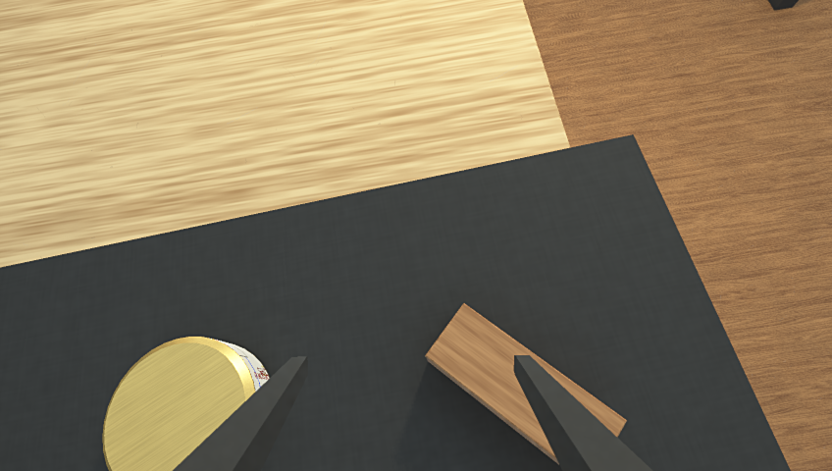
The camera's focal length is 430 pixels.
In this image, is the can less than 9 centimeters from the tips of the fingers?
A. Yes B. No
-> B
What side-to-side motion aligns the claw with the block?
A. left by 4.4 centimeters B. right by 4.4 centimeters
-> B
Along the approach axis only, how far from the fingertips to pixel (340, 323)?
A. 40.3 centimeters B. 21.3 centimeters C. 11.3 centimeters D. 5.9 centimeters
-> C
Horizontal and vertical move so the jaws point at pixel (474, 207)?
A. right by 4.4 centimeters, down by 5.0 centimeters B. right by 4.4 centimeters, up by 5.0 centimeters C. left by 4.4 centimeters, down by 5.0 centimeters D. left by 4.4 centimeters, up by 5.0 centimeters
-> B
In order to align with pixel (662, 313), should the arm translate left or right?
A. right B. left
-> A
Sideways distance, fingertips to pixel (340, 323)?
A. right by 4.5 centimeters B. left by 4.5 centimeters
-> B
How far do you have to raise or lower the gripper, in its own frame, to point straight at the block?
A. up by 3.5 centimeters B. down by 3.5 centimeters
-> B
